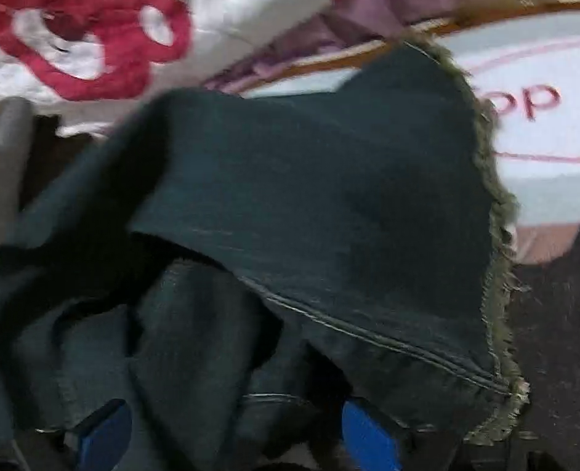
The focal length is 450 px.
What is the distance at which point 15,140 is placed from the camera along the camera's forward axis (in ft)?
1.08

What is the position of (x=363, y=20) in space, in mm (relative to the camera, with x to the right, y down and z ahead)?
(59, -165, 320)

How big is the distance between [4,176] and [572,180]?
1.245 feet

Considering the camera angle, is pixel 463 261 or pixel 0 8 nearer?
pixel 463 261

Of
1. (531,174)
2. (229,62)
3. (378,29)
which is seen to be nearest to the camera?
(531,174)

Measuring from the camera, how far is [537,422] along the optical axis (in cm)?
14.3

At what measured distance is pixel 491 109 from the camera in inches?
8.50

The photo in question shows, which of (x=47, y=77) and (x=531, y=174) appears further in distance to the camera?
(x=47, y=77)

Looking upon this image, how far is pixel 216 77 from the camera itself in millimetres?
411

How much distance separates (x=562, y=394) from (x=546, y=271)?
0.05 meters

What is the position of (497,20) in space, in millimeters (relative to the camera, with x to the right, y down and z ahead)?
(132, -137, 244)

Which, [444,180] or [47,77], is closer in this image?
[444,180]

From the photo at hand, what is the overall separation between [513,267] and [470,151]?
0.06 metres

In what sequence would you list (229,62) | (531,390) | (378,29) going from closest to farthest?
(531,390) < (378,29) < (229,62)

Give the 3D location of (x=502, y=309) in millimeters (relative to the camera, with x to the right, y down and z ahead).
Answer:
(85, 27, 167)

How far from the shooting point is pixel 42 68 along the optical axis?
0.45 meters

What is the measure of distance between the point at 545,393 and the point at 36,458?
0.545ft

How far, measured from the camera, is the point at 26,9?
14.72 inches

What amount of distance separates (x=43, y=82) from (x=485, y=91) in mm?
465

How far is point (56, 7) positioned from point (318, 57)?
266 mm

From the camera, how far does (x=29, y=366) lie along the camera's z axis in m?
0.17

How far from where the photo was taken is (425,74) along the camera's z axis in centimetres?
22.5

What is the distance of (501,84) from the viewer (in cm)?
22.2
